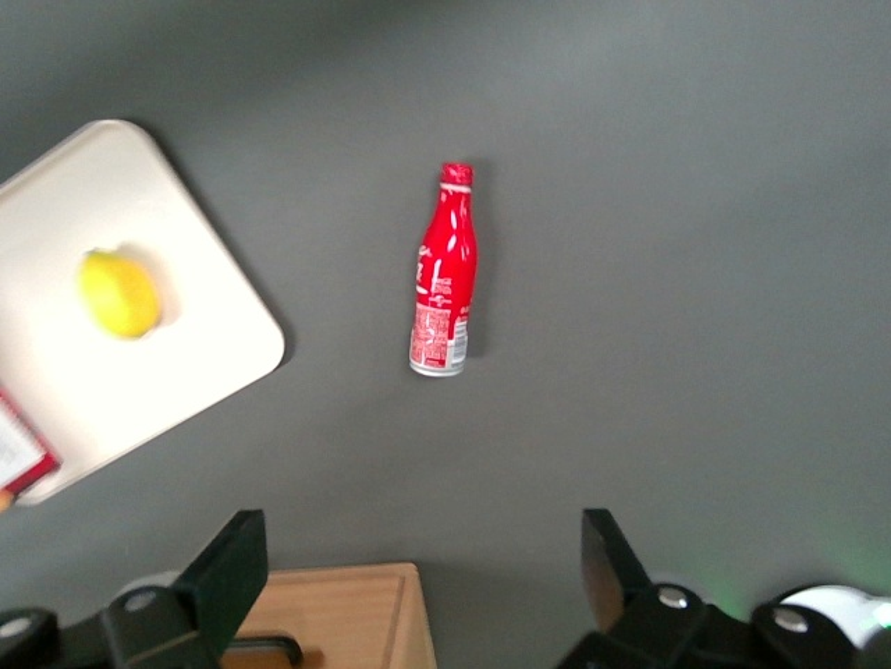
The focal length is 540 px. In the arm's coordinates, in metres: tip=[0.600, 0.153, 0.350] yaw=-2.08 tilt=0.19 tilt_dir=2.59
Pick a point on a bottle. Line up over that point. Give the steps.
Bottle: at (447, 254)
Where the gripper would land: (443, 285)
Offset right in the picture ~ 0.004 m
Offset up in the picture ~ 0.025 m
Picture right, in the arm's axes = (cos(yaw), sin(yaw)) = (cos(-2.08), sin(-2.08)) = (-0.487, -0.873)
Picture up, in the arm's axes = (-sin(yaw), cos(yaw)) = (0.873, -0.487)
Move = offset right * picture right + offset up * picture up = 0.004 * (-0.487, -0.873) + 0.025 * (0.873, -0.487) = (0.020, -0.016) m
New position = tip + move = (0.600, 0.153) + (0.020, -0.016) = (0.620, 0.137) m
Distance to move = sqrt(0.020**2 + (-0.016)**2) = 0.026 m
Already lined up (within 0.02 m)? 0.026 >= 0.02, so no
